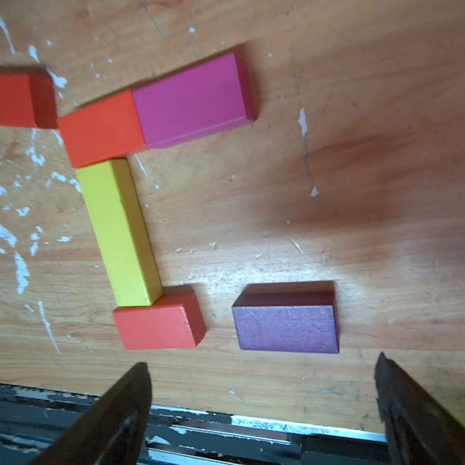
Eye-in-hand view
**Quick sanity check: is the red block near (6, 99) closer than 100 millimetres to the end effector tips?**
No.

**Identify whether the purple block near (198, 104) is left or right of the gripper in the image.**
Left.

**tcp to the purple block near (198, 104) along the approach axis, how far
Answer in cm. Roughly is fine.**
8 centimetres.

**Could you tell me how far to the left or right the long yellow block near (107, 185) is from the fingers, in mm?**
Left: 96 millimetres.

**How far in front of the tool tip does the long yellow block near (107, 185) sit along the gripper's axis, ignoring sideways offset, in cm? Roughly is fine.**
9 centimetres.

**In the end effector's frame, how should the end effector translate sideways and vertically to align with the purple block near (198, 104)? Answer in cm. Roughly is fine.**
Left: 3 centimetres, up: 8 centimetres.

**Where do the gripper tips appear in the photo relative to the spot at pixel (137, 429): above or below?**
Above.

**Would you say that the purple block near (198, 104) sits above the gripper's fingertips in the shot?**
Yes.

